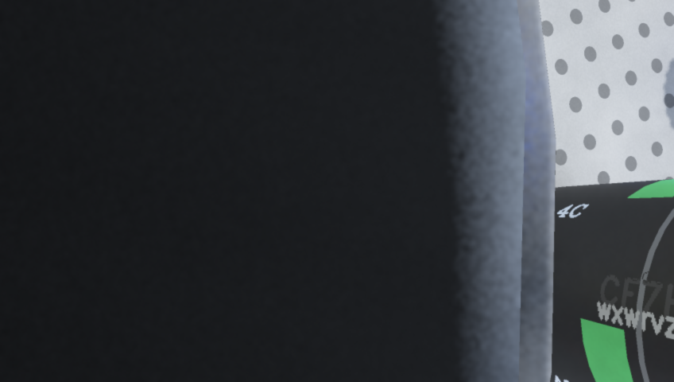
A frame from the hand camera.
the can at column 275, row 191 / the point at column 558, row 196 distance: 6 inches.
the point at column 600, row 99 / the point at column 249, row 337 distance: 8 inches.
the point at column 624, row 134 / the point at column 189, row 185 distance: 8 inches.
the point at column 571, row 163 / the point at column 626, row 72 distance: 2 inches.
